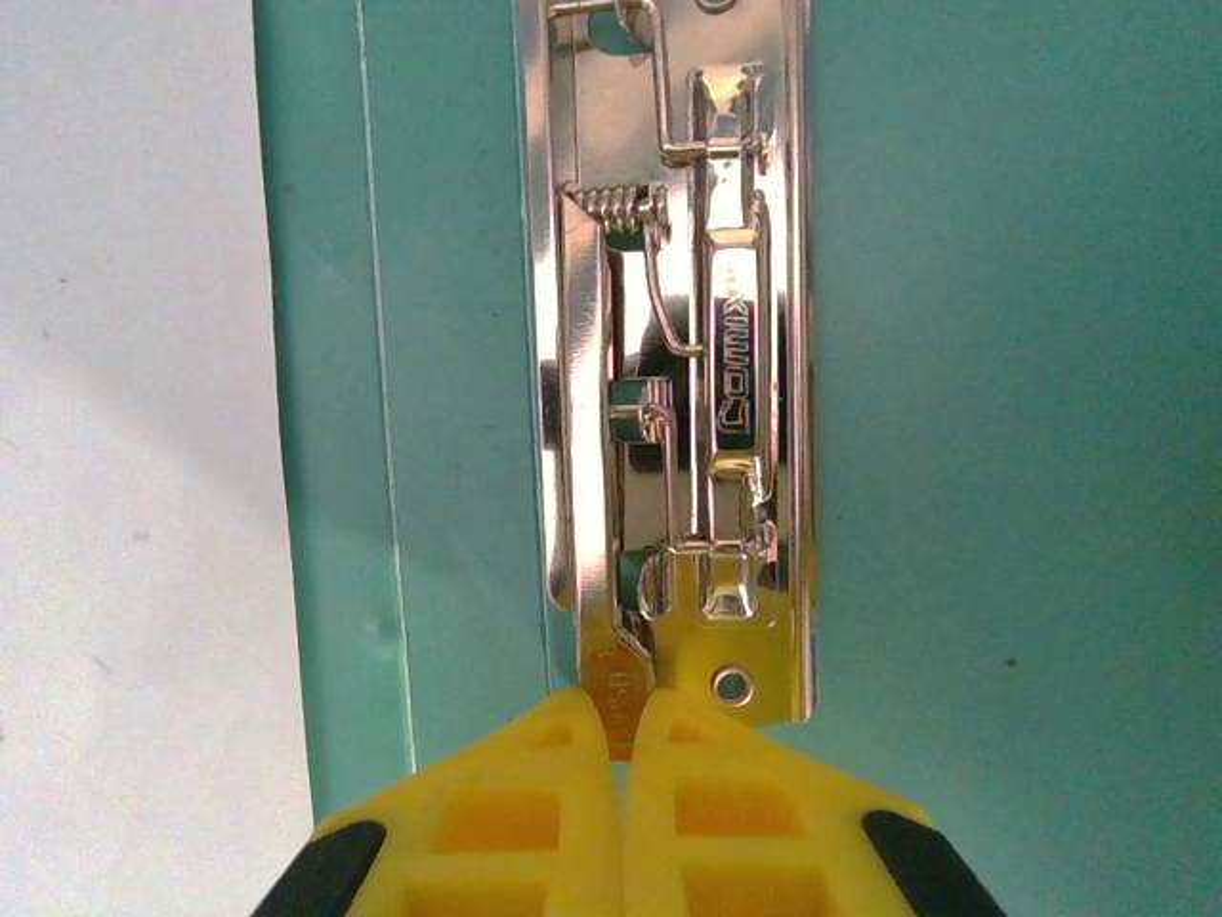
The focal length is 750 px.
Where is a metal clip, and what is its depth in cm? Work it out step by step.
Position in the image: (669, 228)
Edges: (538, 378), (809, 374)
Size in the image = sqrt((809 - 538)^2 + (378 - 374)^2) = 271 px
Actual size ≈ 3.3 cm
Distance = focal length * actual size / size in the image = 750 * 3.3 / 271 = 9.1 cm
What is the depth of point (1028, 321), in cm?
9.4
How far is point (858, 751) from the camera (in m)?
0.101
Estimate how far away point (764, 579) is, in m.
0.094
